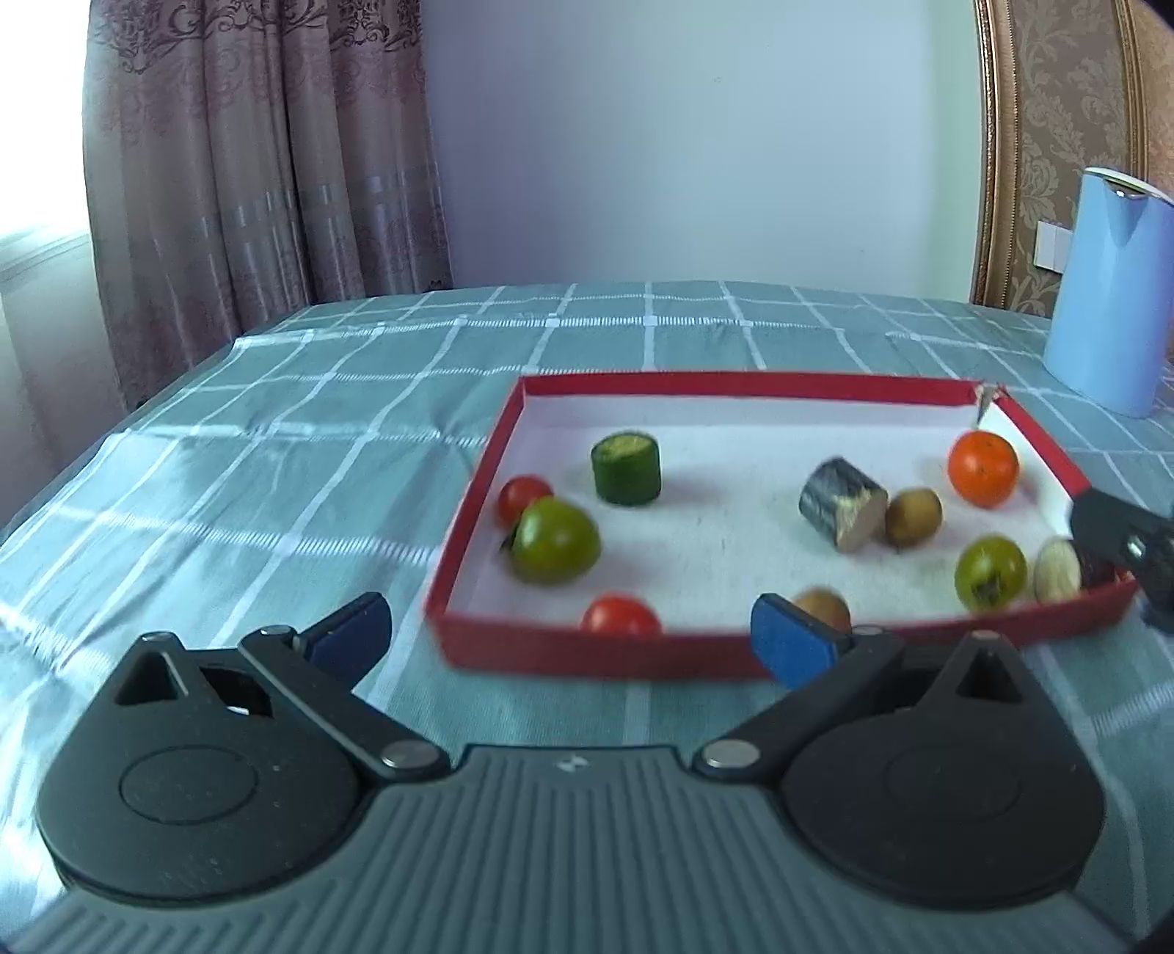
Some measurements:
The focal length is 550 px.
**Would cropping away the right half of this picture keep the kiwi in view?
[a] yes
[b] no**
b

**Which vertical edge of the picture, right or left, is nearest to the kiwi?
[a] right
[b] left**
a

